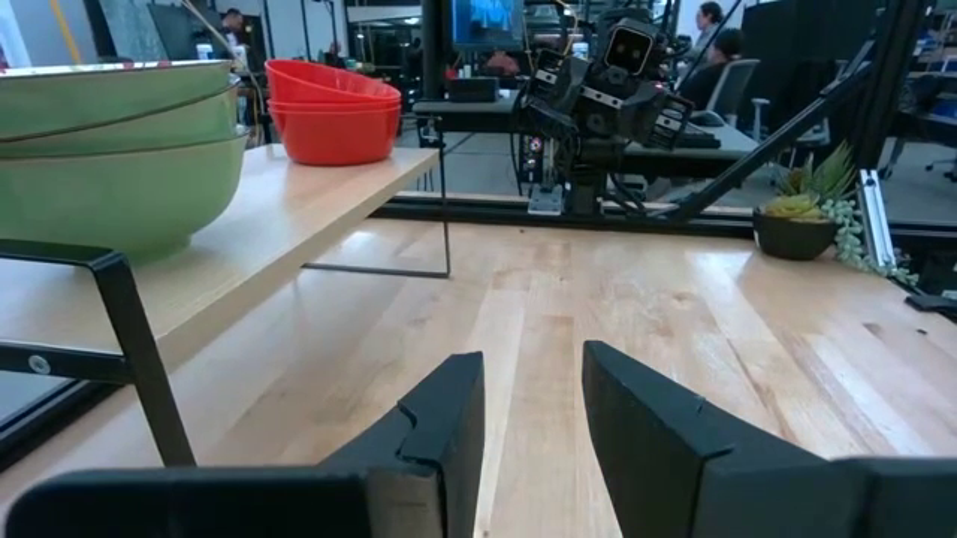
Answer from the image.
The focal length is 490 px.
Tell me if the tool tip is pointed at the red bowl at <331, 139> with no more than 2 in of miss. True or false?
False.

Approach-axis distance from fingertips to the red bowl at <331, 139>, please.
Approx. 32 cm.

